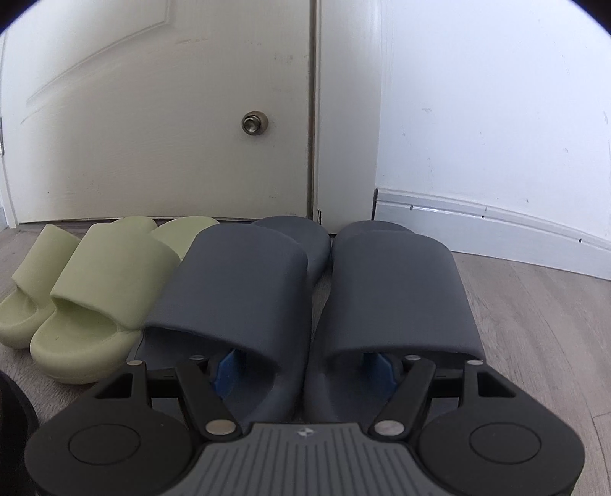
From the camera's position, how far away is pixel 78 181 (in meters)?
0.39

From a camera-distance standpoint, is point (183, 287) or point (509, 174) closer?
point (183, 287)

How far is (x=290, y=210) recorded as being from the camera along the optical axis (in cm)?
35.7

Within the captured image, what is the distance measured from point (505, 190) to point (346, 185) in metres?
0.21

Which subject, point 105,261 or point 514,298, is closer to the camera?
point 105,261

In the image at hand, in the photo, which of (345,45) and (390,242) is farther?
(345,45)

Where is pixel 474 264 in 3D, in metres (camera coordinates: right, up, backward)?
(0.206, 0.012, -0.309)

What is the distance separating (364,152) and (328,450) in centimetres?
30.9

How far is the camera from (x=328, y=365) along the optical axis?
0.467 feet

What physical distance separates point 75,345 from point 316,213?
0.980 ft

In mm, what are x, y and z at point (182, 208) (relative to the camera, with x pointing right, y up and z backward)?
(-182, 96, -383)

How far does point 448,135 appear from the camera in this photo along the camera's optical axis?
0.27 meters

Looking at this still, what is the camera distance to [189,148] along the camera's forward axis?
1.085 feet

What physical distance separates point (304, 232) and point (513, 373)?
0.789ft

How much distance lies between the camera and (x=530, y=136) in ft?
0.80

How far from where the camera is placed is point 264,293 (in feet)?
0.52

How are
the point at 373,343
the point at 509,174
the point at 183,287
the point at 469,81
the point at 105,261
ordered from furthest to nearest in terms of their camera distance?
1. the point at 509,174
2. the point at 469,81
3. the point at 105,261
4. the point at 183,287
5. the point at 373,343

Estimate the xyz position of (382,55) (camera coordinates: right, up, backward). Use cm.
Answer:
(8.3, 23.8, -23.4)

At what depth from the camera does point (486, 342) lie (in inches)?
8.03

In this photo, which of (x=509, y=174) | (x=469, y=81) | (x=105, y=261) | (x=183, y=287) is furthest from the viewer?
(x=509, y=174)

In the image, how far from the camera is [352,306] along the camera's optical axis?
147 mm

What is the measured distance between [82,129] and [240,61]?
31.7 centimetres

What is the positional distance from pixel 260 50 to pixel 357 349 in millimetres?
327
